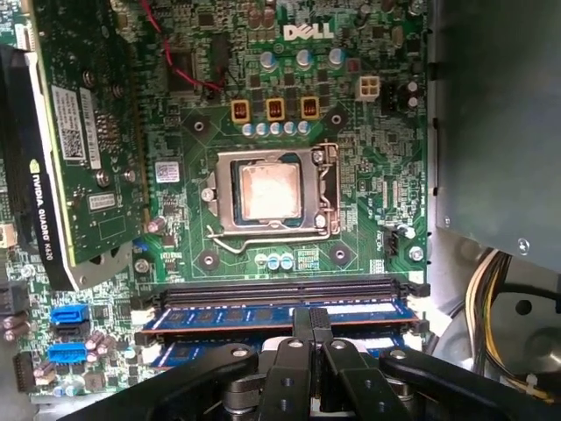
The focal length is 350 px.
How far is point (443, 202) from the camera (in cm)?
19.5
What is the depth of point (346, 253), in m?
0.198
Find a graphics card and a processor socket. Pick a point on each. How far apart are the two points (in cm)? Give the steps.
Graphics card: pixel (88, 141), depth ≈ 13.8 cm
Processor socket: pixel (270, 194), depth ≈ 19.0 cm
Offset in the image plane ≈ 7.4 cm
Depth offset = 19.0 - 13.8 = 5.2 cm
Total distance = √(offset in the image plane² + depth offset²) = √(7.4² + 5.2²) = 9.0 cm
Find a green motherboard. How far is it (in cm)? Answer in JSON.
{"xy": [368, 149], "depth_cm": 19.1}
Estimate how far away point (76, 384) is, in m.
0.210
